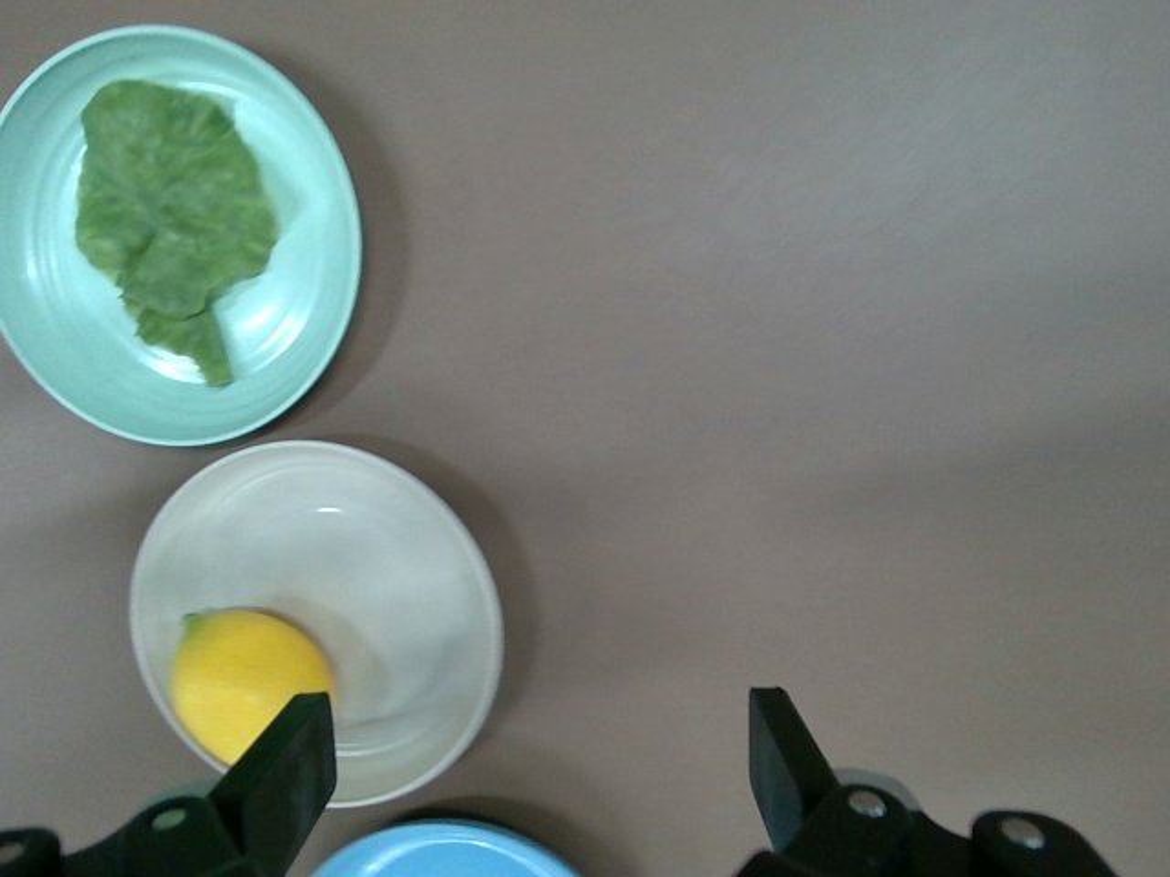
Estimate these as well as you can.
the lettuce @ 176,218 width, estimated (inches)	3.9
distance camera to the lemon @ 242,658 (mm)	339
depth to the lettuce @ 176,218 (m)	0.352
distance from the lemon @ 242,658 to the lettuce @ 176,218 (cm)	22.1
